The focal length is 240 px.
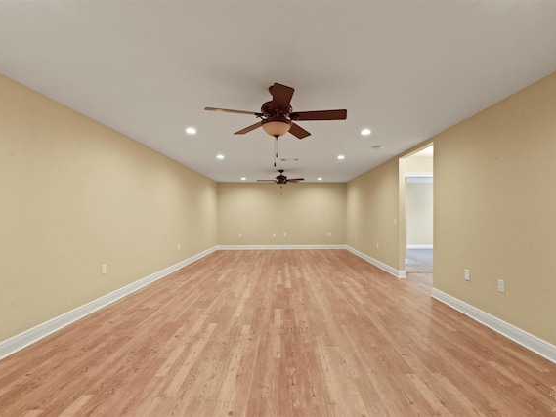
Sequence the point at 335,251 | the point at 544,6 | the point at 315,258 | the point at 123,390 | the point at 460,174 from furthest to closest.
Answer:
1. the point at 335,251
2. the point at 315,258
3. the point at 460,174
4. the point at 123,390
5. the point at 544,6

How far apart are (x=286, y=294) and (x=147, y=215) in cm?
293

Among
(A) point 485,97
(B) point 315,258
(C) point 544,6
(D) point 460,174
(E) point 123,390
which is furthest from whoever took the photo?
(B) point 315,258

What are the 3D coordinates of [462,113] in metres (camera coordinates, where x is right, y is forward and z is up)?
(2.30, 2.82, 1.18)

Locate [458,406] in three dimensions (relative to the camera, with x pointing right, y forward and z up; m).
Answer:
(1.19, 1.49, -1.31)

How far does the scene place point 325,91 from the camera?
2.36 meters

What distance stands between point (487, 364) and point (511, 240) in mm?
1287

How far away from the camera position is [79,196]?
3107mm

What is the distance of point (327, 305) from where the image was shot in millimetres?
3341

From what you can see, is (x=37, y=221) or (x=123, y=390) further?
(x=37, y=221)

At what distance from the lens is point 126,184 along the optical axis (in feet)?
13.1

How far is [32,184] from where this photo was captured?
2.55 meters

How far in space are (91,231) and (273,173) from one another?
475cm

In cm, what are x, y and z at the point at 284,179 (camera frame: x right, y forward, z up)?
(21, 627, 77)

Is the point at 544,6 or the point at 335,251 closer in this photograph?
the point at 544,6

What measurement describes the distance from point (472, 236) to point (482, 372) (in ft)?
5.46

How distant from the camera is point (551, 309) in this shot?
6.44ft

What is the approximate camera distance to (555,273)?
1.94 metres

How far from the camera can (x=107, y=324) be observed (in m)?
2.89

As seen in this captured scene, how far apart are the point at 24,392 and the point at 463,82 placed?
434cm

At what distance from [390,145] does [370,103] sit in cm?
182

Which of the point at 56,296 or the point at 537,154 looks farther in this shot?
the point at 56,296

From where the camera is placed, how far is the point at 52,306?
2722mm
